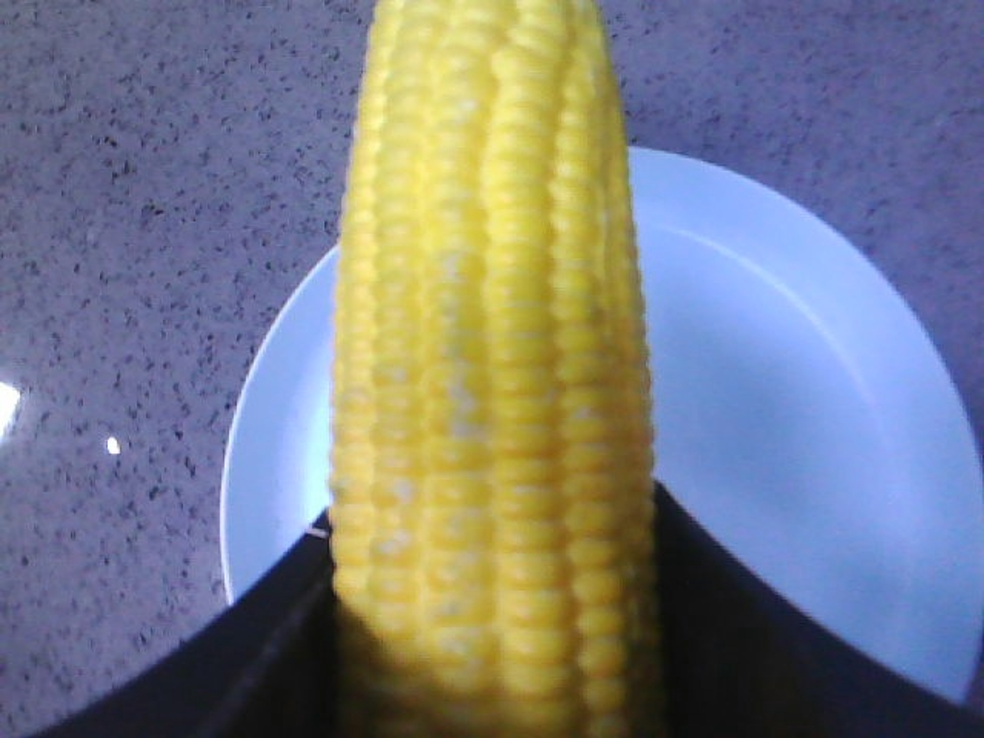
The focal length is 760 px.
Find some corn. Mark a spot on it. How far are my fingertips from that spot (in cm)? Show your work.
Where the fingertips would meet: pixel (506, 559), depth ≈ 11.7 cm
Corn: pixel (489, 514), depth ≈ 7.9 cm
Forward = object depth - fingertip depth = 7.9 - 11.7 = -3.8 cm
Right of the fingertips ≈ -0.3 cm
Down from the fingertips ≈ -1.5 cm
Straight-line distance = sqrt(forward^2 + right^2 + down^2) = sqrt((-3.8)^2 + (-0.3)^2 + (-1.5)^2) = 4.1 cm
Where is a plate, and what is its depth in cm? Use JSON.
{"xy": [815, 445], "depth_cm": 19.6}
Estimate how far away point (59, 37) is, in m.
0.28
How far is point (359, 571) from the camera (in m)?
0.08
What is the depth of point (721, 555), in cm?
8.8
